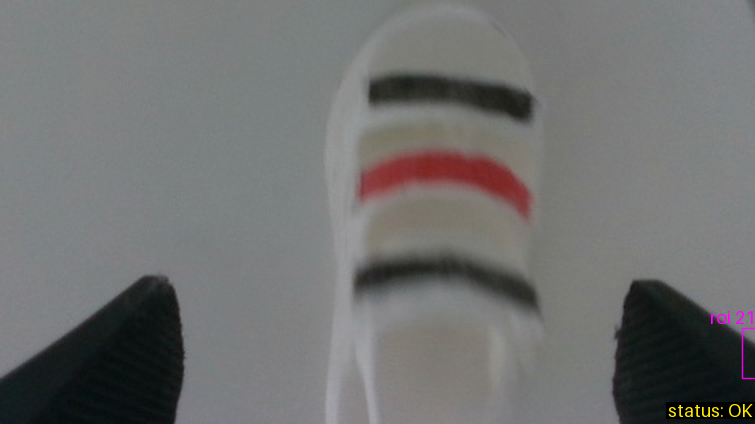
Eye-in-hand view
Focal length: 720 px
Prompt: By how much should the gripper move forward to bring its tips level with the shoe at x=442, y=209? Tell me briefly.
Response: Still 4.8 cm.

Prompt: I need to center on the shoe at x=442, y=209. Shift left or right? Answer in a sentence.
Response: That's right.

